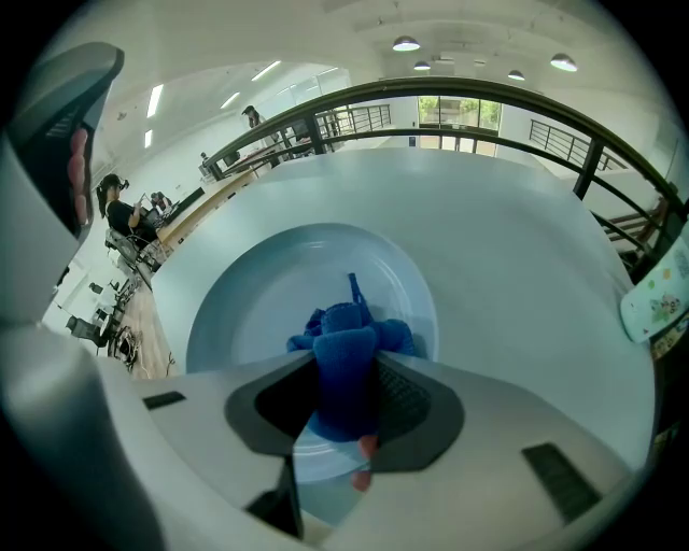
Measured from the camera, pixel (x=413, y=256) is 18.6cm away.
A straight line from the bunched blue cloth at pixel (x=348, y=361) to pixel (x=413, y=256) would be 15.5cm long.
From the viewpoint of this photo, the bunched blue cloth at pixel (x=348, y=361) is 6.7cm away.
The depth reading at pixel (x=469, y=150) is 472.6cm.
